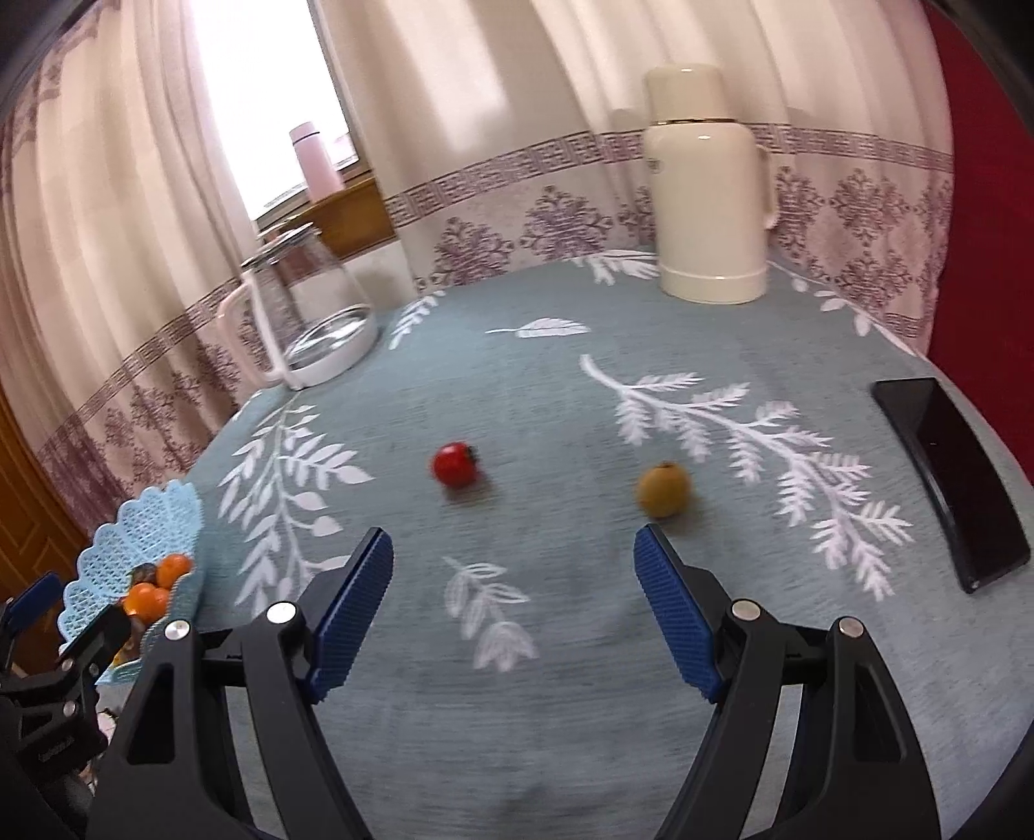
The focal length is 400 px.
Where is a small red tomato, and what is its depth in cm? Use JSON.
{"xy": [453, 464], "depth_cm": 24.2}
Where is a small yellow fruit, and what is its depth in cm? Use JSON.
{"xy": [662, 494], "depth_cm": 18.4}
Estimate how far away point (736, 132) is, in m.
0.247
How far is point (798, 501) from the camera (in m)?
0.167
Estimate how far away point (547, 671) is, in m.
0.148
